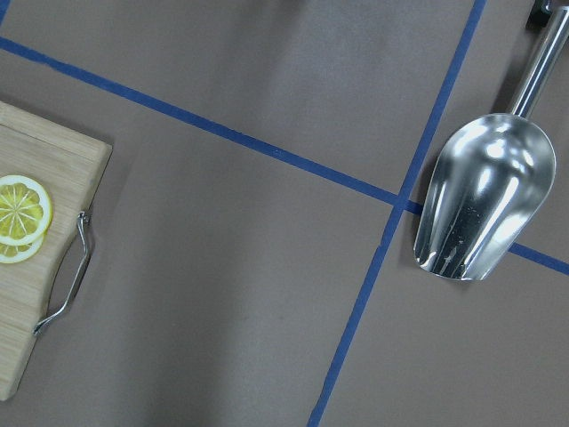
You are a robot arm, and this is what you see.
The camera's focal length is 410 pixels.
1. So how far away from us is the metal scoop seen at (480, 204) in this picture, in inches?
around 13.8in
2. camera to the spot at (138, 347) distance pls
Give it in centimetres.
around 36.6cm
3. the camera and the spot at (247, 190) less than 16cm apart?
nope
